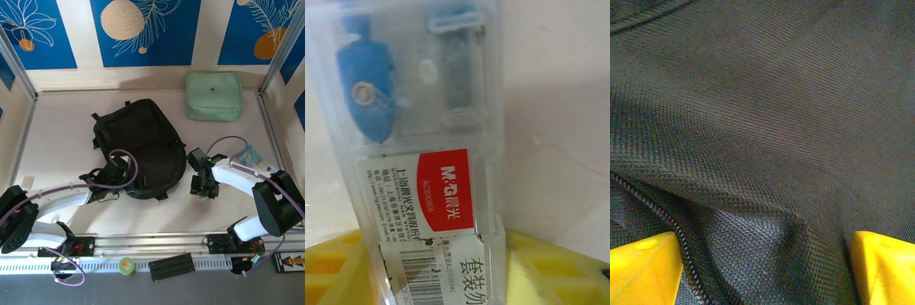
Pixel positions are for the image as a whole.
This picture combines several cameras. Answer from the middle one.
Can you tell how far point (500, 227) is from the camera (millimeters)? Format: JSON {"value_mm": 73}
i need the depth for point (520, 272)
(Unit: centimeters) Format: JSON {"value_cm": 7.0}
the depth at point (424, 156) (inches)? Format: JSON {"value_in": 2.4}
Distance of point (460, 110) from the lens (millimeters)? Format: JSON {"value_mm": 58}
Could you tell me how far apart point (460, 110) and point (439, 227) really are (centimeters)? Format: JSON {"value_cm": 3.3}
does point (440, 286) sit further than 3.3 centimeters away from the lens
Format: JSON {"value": true}
